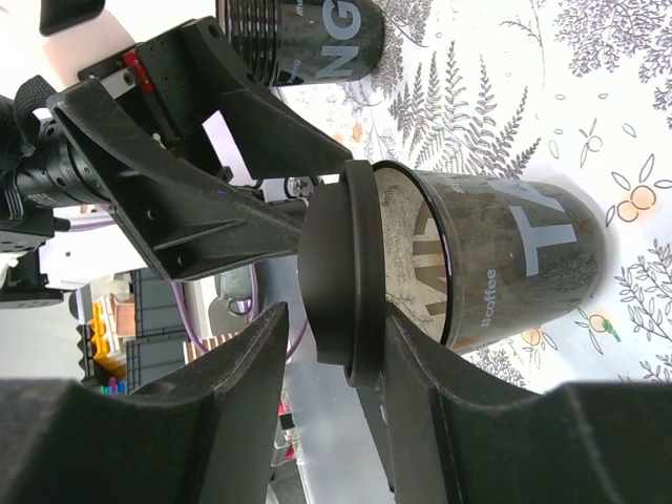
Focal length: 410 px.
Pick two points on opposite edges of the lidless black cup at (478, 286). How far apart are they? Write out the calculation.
Actual span: about 7.0 cm
Opposite edges: (469, 351), (493, 180)
Span in pixels = sqrt((493 - 469)^2 + (351 - 180)^2) = 173 px
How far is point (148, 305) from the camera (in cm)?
252.4
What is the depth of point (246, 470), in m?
0.08
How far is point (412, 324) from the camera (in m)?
0.12
